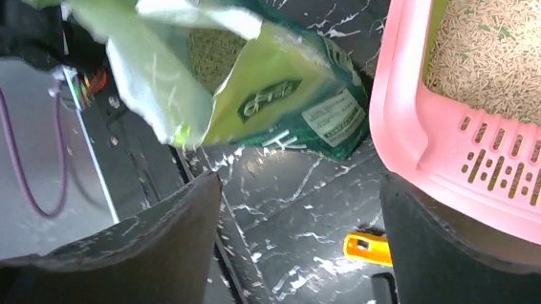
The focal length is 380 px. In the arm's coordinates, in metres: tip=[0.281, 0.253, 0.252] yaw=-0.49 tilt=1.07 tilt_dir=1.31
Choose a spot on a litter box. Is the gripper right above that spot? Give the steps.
Litter box: pixel (530, 181)
Spot straight below the gripper: (396, 187)
Gap right in the picture ~ 0.102 m
Gap up in the picture ~ 0.001 m
Picture right, in the arm's axes = (cos(yaw), sin(yaw)) = (cos(-0.49), sin(-0.49)) = (0.882, -0.471)
Picture up, in the arm's axes = (-sin(yaw), cos(yaw)) = (0.471, 0.882)
Move = gap right * picture right + gap up * picture up = 0.102 * (0.882, -0.471) + 0.001 * (0.471, 0.882) = (0.090, -0.047) m
New position = tip + move = (0.281, 0.253) + (0.090, -0.047) = (0.371, 0.206) m
Distance to move = sqrt(0.090**2 + (-0.047)**2) = 0.102 m
Lined up (within 0.02 m)? 0.102 >= 0.02, so no
